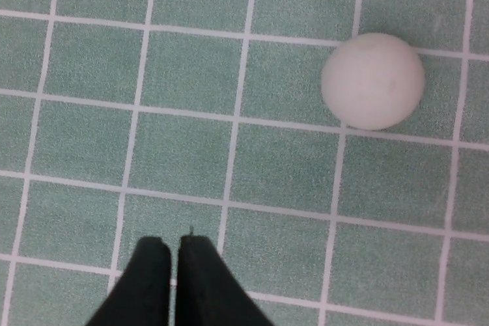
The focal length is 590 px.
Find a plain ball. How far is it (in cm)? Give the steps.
Pixel: (373, 70)
Endpoints: (373, 33), (373, 129)
Apparent size = 129 - 33 = 96 px
Actual size: about 3.9 cm
Distance from the camera = focal length * actual size / apparent size = 590 * 3.9 / 96 = 24.0 cm
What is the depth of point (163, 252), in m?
0.11
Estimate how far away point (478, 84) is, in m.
0.26
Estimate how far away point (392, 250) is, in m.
0.26
